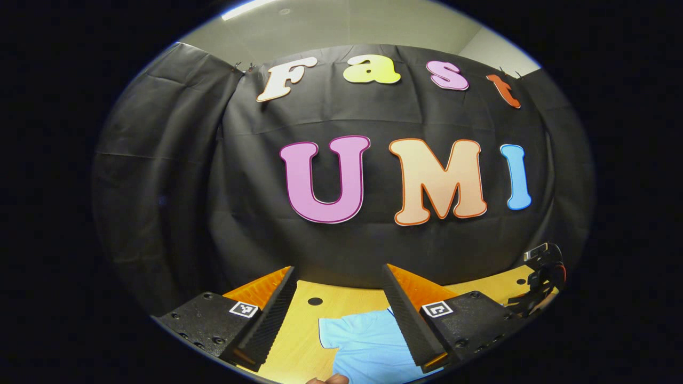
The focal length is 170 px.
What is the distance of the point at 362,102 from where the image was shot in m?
0.531

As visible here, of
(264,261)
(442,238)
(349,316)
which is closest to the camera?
(349,316)

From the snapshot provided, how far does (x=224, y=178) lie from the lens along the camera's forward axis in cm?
63.3

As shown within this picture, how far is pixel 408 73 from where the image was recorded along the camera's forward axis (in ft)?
1.676

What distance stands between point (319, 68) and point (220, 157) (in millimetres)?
671

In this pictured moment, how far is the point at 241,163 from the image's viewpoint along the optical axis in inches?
24.05

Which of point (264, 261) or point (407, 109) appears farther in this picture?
point (264, 261)

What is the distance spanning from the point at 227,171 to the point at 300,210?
415 millimetres

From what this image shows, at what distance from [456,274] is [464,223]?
8.77 inches

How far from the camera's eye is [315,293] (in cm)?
53.6

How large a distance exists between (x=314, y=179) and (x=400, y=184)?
278mm

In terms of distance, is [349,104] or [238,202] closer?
[349,104]

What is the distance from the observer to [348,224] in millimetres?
534

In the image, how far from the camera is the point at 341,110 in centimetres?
54.3

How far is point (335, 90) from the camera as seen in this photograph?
55.9 cm

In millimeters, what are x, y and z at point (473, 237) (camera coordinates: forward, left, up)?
(413, -427, -159)

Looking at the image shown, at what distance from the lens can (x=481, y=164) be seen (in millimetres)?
416

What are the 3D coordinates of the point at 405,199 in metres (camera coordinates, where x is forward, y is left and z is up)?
(0.488, -0.192, -0.018)

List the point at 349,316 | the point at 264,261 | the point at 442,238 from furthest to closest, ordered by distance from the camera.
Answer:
the point at 264,261, the point at 442,238, the point at 349,316

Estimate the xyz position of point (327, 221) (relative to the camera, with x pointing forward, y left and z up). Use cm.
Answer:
(54.6, 4.4, -10.1)

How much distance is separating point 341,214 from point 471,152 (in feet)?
1.650

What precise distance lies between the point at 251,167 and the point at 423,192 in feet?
2.061

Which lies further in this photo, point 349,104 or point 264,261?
point 264,261
